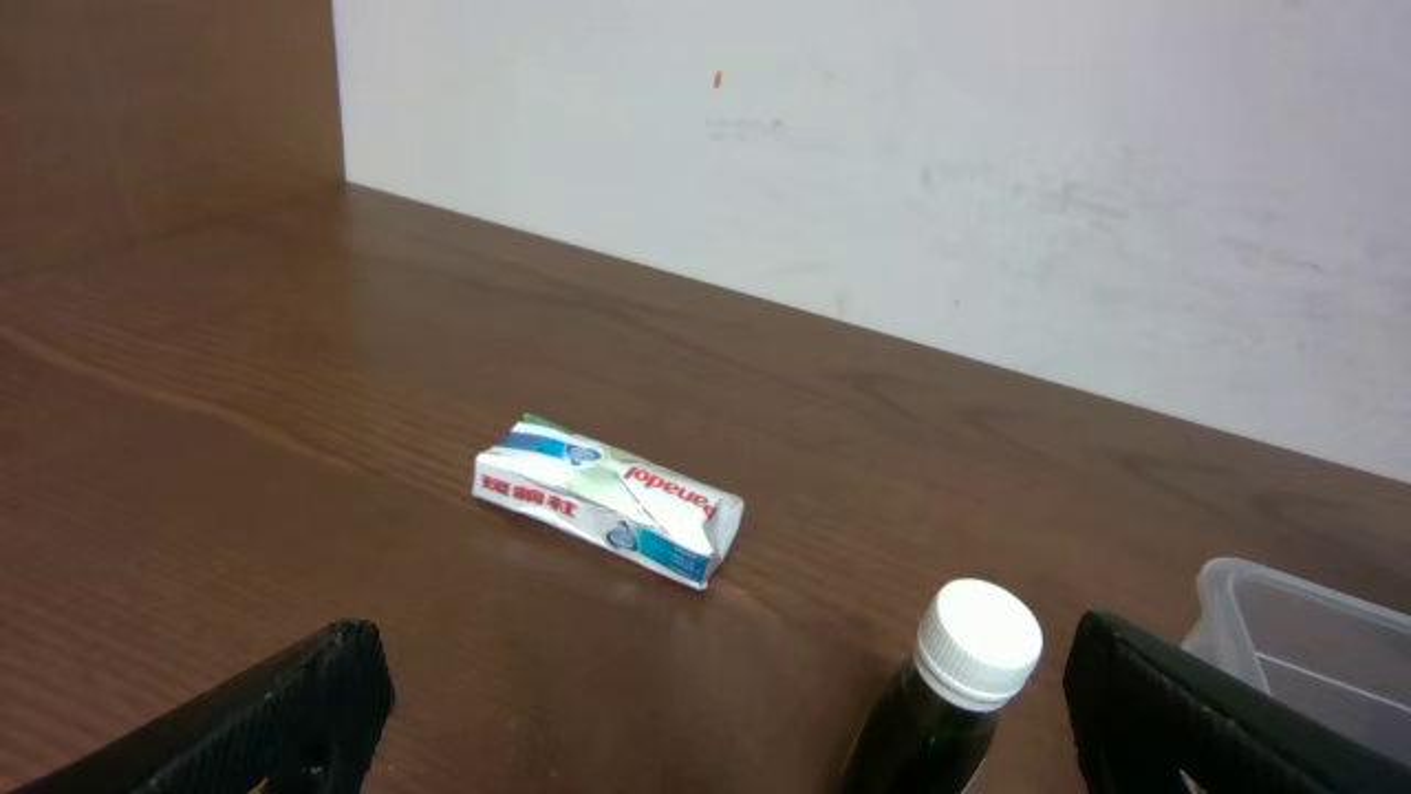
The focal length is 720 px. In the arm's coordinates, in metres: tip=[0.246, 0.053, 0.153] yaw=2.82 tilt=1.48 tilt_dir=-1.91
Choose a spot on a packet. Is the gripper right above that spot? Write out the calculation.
Packet: at (609, 499)
Spot straight below the gripper: below the picture
Error right in the picture ≈ -0.020 m
Error up in the picture ≈ 0.189 m
Picture right, in the arm's axes = (cos(yaw), sin(yaw)) = (cos(2.82), sin(2.82)) = (-0.949, 0.316)
Picture up, in the arm's axes = (-sin(yaw), cos(yaw)) = (-0.316, -0.949)
Move = error right * picture right + error up * picture up = -0.020 * (-0.949, 0.316) + 0.189 * (-0.316, -0.949) = (-0.041, -0.186) m
Goal = tip + move = (0.246, 0.053) + (-0.041, -0.186) = (0.205, -0.133) m
Length of the move = sqrt((-0.041)^2 + (-0.186)^2) = 0.190 m
Lined up (within 0.02 m)? 0.190 >= 0.02, so no
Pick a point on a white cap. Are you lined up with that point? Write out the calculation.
White cap: at (953, 695)
Spot straight below the gripper: below the picture
Error right in the picture ≈ 0.078 m
Error up in the picture ≈ 0.053 m
Picture right, in the arm's axes = (cos(yaw), sin(yaw)) = (cos(2.82), sin(2.82)) = (-0.949, 0.316)
Picture up, in the arm's axes = (-sin(yaw), cos(yaw)) = (-0.316, -0.949)
Move = error right * picture right + error up * picture up = 0.078 * (-0.949, 0.316) + 0.053 * (-0.316, -0.949) = (-0.091, -0.026) m
Goal = tip + move = (0.246, 0.053) + (-0.091, -0.026) = (0.155, 0.027) m
Length of the move = sqrt((-0.091)^2 + (-0.026)^2) = 0.095 m
Lined up (within 0.02 m)? 0.095 >= 0.02, so no
